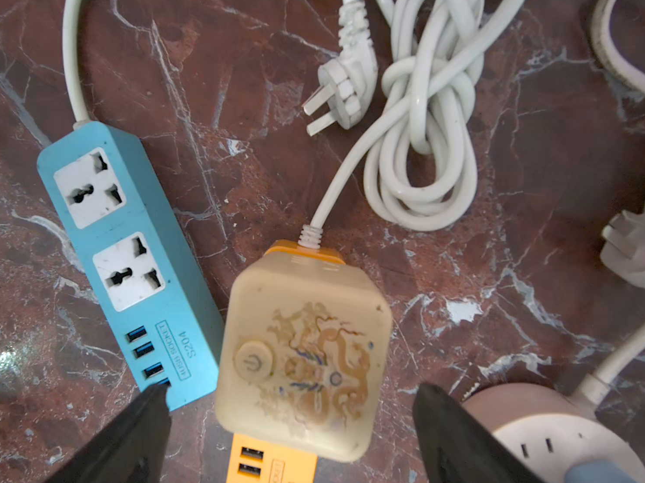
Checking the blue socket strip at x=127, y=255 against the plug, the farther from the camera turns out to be the blue socket strip.
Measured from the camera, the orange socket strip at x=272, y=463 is 17 centimetres away.
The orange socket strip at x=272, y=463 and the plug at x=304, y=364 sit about 11 centimetres from each other.
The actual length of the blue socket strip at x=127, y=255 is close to 16 centimetres.
